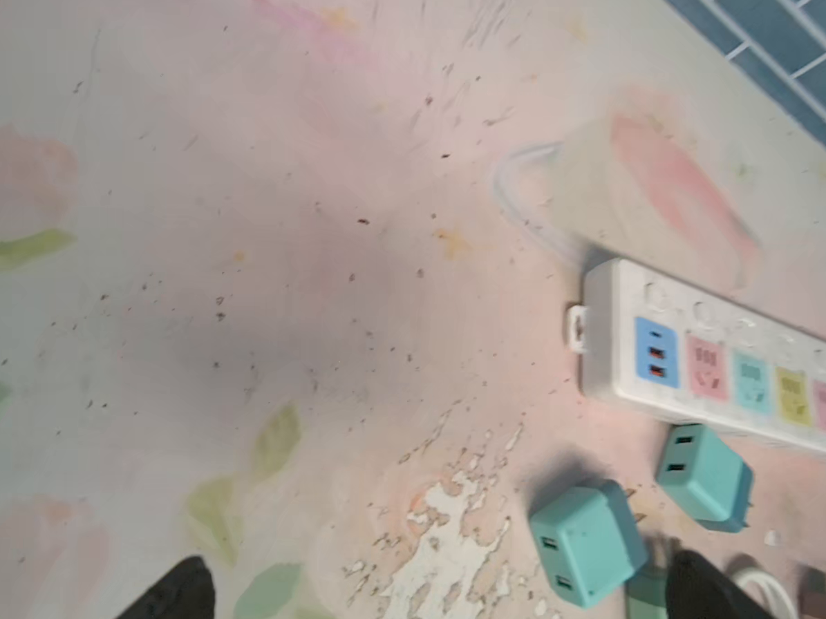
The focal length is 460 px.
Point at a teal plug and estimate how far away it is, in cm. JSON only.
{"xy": [705, 475], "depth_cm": 26.6}
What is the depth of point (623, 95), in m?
0.377
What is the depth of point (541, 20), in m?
0.357
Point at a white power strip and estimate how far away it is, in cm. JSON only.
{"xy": [686, 357], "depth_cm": 28.0}
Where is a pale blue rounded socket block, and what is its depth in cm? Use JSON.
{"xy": [585, 530], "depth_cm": 22.4}
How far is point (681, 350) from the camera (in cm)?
28.0
